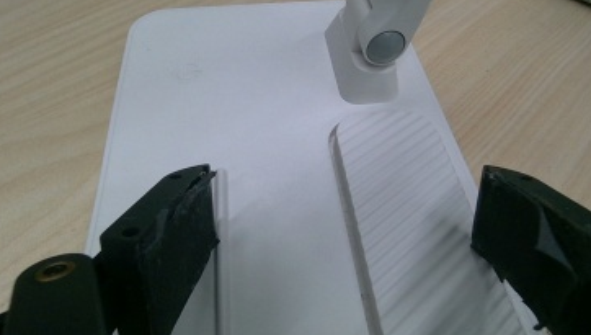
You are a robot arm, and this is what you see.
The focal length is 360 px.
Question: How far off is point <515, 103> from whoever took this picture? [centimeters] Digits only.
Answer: 16

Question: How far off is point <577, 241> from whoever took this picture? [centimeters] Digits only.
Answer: 6

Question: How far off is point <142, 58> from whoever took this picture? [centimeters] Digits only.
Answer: 16

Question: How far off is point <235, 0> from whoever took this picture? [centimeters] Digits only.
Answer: 19

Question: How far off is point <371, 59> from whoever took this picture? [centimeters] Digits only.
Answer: 14

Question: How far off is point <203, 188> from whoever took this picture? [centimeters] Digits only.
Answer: 9

